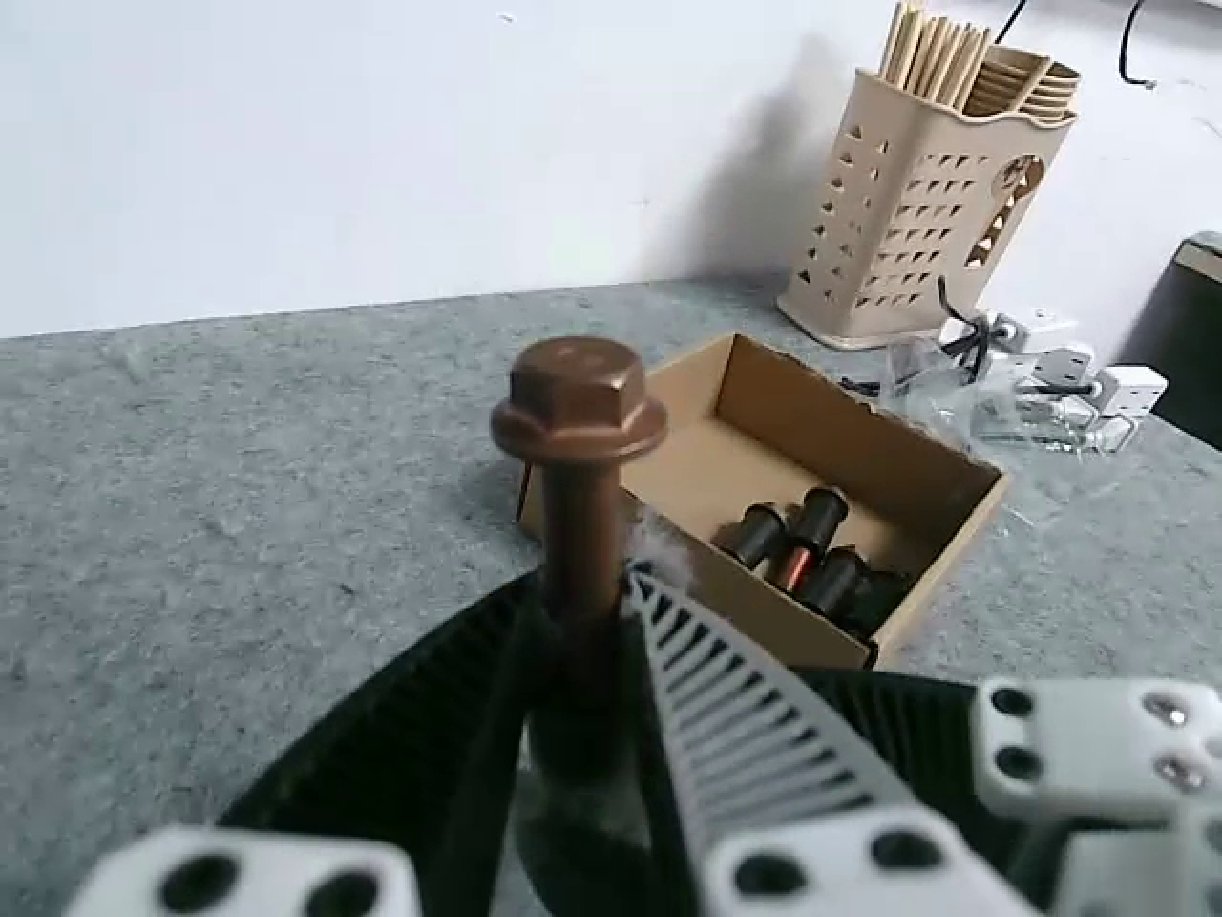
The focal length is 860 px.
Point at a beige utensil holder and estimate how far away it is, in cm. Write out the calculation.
Pixel: (934, 190)
Edges: (878, 344), (960, 113)
Span in pixels = √((960 − 878)² + (344 − 113)²) = 245 px
Actual span ≈ 14.5 cm
Distance from the camera = focal length × actual span ÷ span in pixels = 860 × 14.5 ÷ 245 = 50.9 cm
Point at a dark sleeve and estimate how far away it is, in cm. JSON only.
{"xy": [568, 734], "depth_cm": 12.4}
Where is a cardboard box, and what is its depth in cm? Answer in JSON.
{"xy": [948, 554], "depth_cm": 30.5}
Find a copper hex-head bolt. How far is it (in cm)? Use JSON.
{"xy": [581, 409], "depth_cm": 10.3}
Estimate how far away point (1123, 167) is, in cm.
83.3
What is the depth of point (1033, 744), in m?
0.111
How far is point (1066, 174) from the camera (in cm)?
78.3
